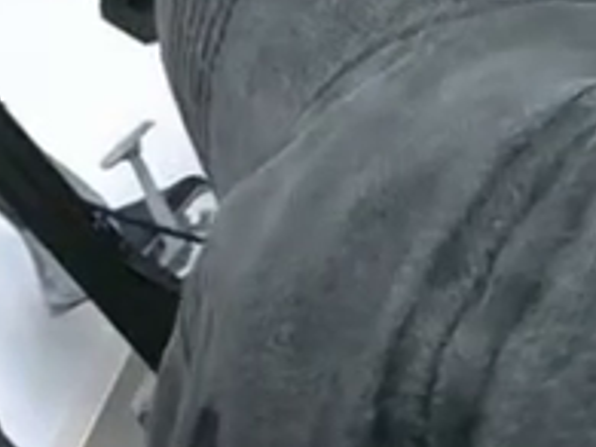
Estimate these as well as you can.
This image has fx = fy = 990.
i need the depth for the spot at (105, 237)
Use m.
0.682 m from the camera.

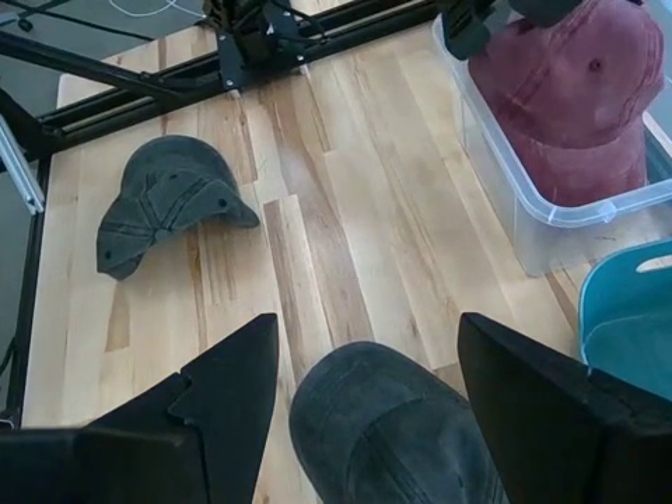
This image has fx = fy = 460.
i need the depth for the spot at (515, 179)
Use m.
0.334 m from the camera.

